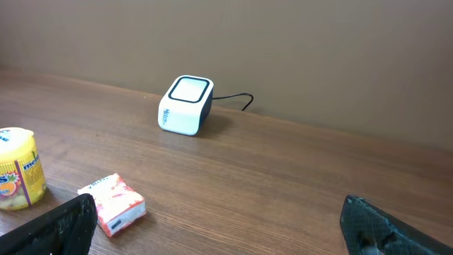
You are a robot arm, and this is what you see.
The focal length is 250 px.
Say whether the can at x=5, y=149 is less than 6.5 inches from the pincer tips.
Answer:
No
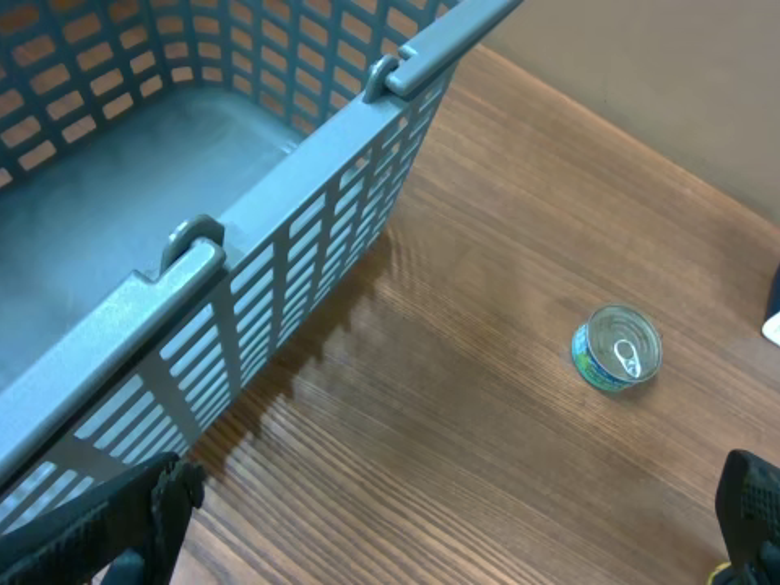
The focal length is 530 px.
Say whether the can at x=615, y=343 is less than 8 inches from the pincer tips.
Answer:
No
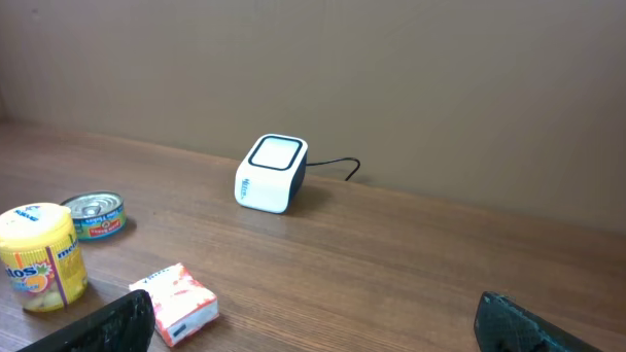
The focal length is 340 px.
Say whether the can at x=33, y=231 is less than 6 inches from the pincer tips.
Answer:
No
